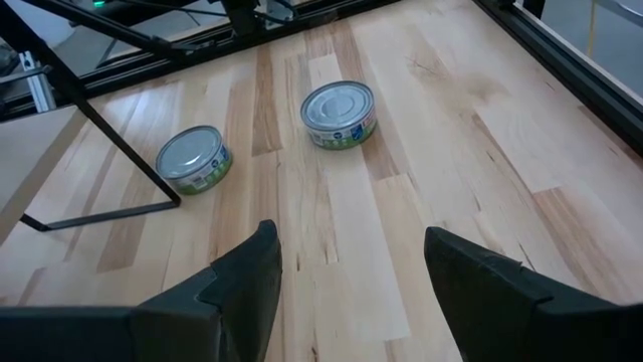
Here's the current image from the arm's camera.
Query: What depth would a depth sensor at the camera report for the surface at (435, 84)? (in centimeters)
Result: 40.0 centimeters
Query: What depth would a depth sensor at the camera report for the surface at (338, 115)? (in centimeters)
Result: 36.2 centimeters
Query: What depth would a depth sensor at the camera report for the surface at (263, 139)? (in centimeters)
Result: 41.9 centimeters
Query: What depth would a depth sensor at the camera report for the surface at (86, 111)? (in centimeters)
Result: 27.6 centimeters
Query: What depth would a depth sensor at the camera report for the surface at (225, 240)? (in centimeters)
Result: 33.2 centimeters
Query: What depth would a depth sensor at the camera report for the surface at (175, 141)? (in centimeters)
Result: 40.9 centimeters
